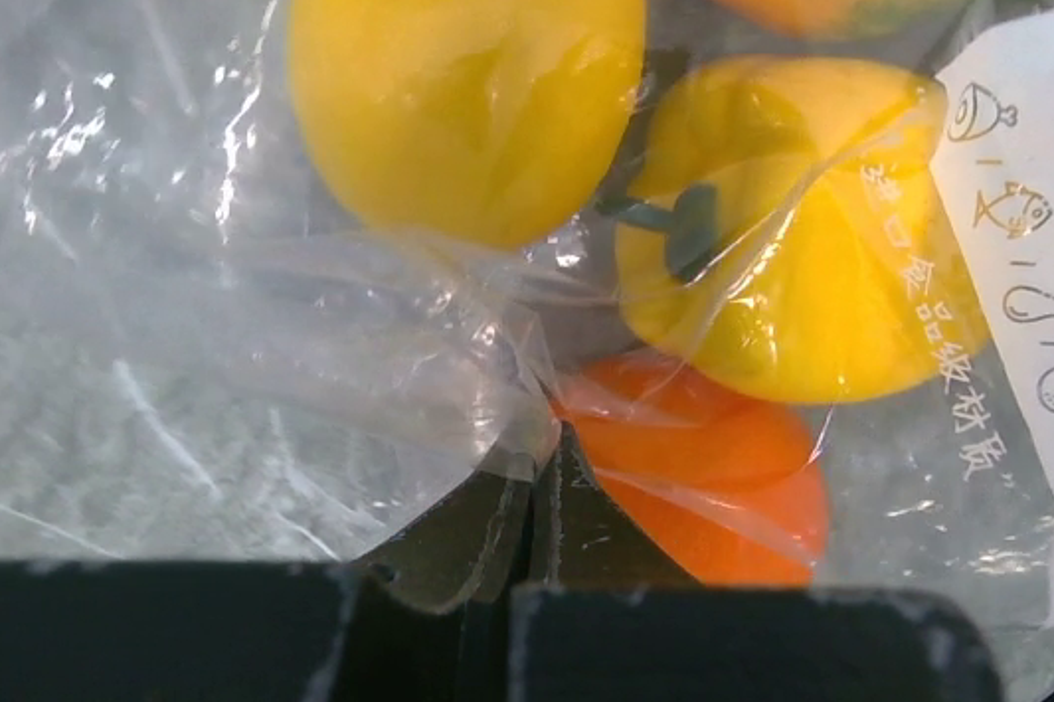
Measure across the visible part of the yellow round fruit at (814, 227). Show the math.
True size ≈ 5.8 cm
Opposite edges: (618, 243), (945, 218)
Apparent size = √((945 - 618)² + (243 - 218)²) = 328 px
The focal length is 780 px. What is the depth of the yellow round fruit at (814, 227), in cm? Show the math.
Depth = focal length × true size / apparent size = 780 × 5.8 / 328 = 13.8 cm
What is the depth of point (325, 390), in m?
0.206
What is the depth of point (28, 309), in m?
0.188
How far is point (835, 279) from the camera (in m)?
0.129
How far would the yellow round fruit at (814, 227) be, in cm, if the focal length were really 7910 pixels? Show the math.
Depth = focal length × true size / apparent size = 7910 × 5.8 / 328 = 139.9 cm
